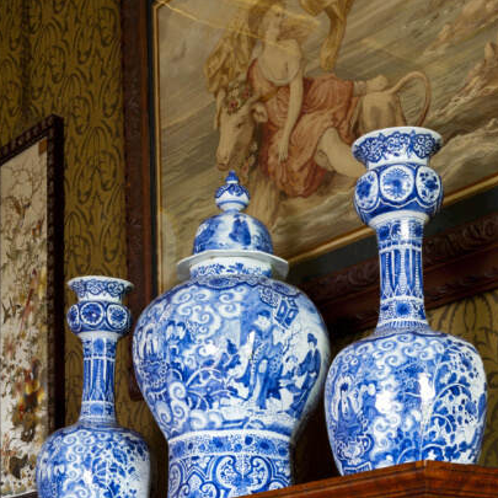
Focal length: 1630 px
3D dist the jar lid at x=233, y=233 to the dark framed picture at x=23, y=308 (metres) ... 1.42
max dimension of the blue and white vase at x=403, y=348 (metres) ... 0.50
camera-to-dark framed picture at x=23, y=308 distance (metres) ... 4.20
